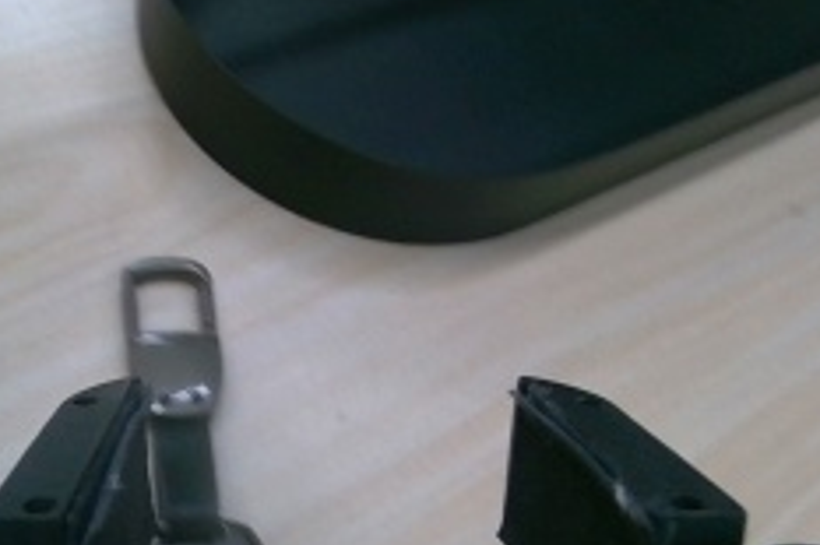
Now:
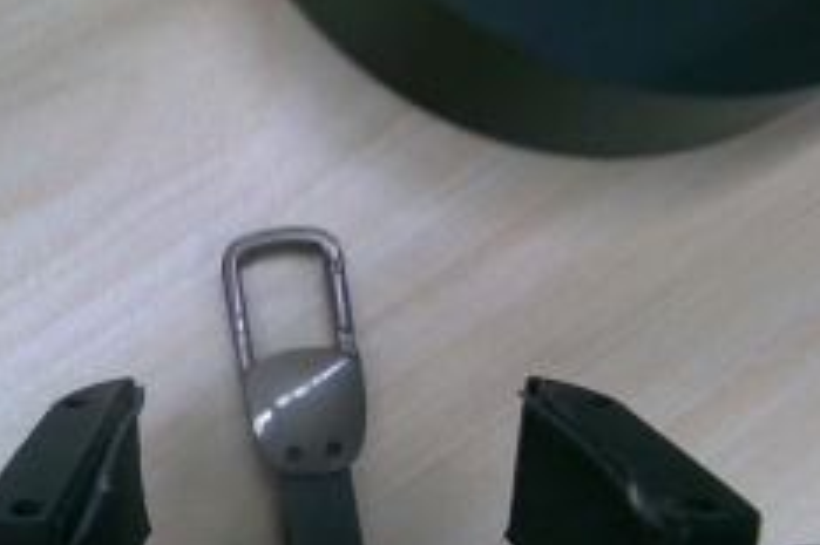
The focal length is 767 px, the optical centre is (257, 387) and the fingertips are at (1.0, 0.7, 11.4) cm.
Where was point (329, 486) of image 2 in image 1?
[191, 429]
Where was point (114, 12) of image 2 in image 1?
[62, 127]
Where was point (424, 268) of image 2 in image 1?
[271, 300]
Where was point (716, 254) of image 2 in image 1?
[486, 311]
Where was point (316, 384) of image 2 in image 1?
[185, 355]
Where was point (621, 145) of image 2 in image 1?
[426, 234]
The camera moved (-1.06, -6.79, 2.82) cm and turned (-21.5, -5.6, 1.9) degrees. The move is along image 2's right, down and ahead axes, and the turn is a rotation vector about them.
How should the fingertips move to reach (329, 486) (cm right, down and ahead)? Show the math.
In image 1: (191, 429)
Lens distortion: small
Corrected for the turn = (191, 429) rotated by (21.5, 5.6, -1.9) degrees = (262, 134)
Shift in y = 134 - 486 = -352 px
Pixels from centre = 134 - 387 = -253 px
Depth = (focal length × move down - pixels from centre × move ahead) / shift = (767 × (-6.79) - (-253) × 2.82) / (-352) = (-5207.93 - (-713.46)) / (-352) = -4494.47 / (-352) = 12.8 cm
Right of the camera = (x - centre x) × depth / focal length = (329 - 257) × 12.8 / 767 = 1.2 cm
Down from the camera = (y - centre y) × depth / focal length = (486 - 387) × 12.8 / 767 = 1.7 cm
From the fingertips = (right, down, depth) - fingertips = (1.2, 1.7, 12.8) - (1.0, 0.7, 11.4) = (0.2, 1.0, 1.4) cm
Between the fingers? maybe
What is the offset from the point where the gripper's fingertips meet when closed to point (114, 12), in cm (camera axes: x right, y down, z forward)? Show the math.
In image 1: (62, 127)
Lens distortion: small
Corrected for the turn = (62, 127) rotated by (21.5, 5.6, -1.9) degrees = (89, -242)
Shift in y = -242 - 12 = -254 px
Pixels from centre = -242 - 387 = -629 px
Depth = (focal length × move down - pixels from centre × move ahead) / shift = (767 × (-6.79) - (-629) × 2.82) / (-254) = (-5207.93 - (-1773.78)) / (-254) = -3434.15 / (-254) = 13.5 cm
Right of the camera = (x - centre x) × depth / focal length = (114 - 257) × 13.5 / 767 = -2.5 cm
Down from the camera = (y - centre y) × depth / focal length = (12 - 387) × 13.5 / 767 = -6.6 cm
From the fingertips = (right, down, depth) - fingertips = (-2.5, -6.6, 13.5) - (1.0, 0.7, 11.4) = (-3.5, -7.3, 2.1) cm
Between the fingers? no
